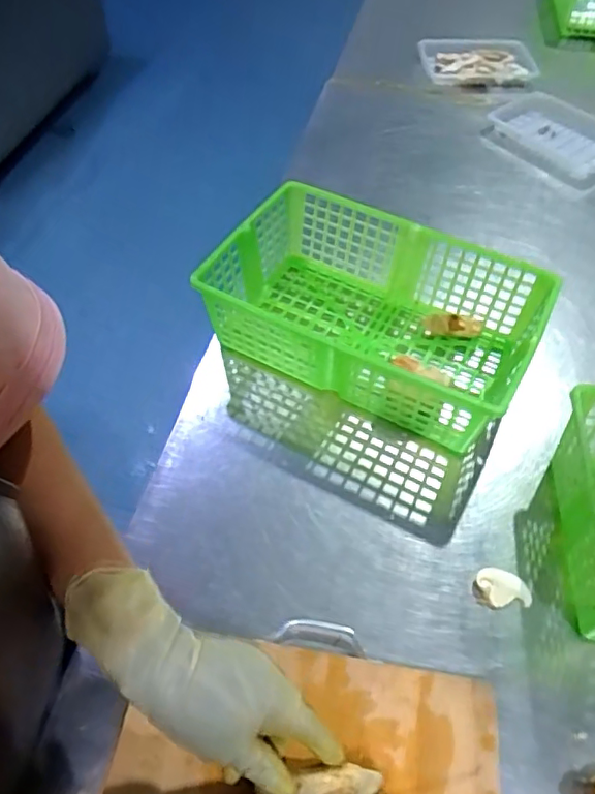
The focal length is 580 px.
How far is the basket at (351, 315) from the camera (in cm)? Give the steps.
Edges: (226, 238), (525, 372)
True size ~ 36.8 cm
Apparent size = sqrt((525 - 226)**2 + (372 - 238)**2) = 328 px
Distance from the camera = focal length * true size / apparent size = 580 * 36.8 / 328 = 65.1 cm
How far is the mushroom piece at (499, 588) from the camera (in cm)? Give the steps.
Edges: (473, 591), (530, 591)
True size ~ 5.1 cm
Apparent size = 530 - 473 = 57 px
Distance from the camera = focal length * true size / apparent size = 580 * 5.1 / 57 = 51.9 cm
